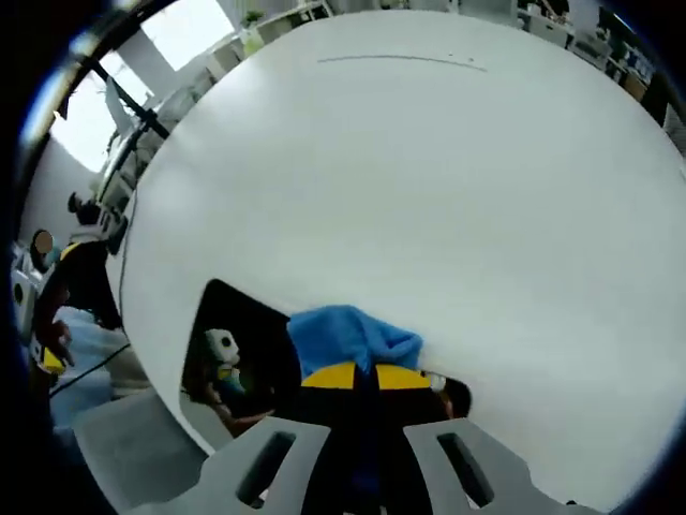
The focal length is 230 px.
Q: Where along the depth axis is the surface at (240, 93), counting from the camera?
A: 32.3 centimetres
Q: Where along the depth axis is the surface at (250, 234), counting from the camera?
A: 18.5 centimetres
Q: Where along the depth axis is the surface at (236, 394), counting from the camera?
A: 13.8 centimetres
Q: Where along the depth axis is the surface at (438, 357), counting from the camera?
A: 12.2 centimetres
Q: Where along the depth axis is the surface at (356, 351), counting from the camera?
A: 11.0 centimetres
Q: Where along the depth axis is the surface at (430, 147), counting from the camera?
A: 17.0 centimetres
